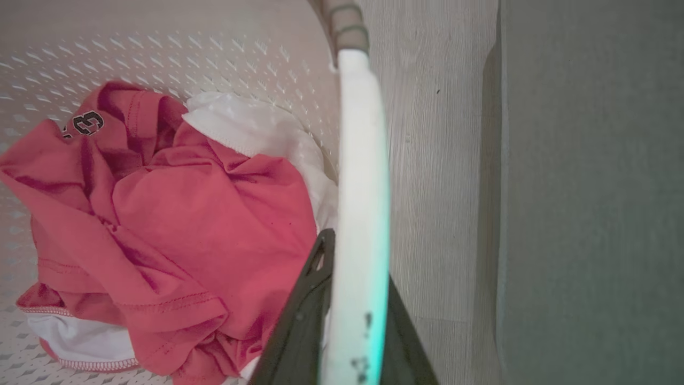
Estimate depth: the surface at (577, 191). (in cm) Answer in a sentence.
The surface at (577, 191) has a depth from the camera of 17.0 cm.
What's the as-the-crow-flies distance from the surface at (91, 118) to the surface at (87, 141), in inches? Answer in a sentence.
As the crow flies, the surface at (91, 118) to the surface at (87, 141) is 0.6 in.
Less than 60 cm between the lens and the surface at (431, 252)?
Yes
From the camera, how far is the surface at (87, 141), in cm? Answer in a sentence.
The z-distance from the camera to the surface at (87, 141) is 16.6 cm.
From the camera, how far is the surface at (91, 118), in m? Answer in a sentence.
Relative to the camera, the surface at (91, 118) sits at a depth of 0.168 m.
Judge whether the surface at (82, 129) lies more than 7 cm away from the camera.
Yes
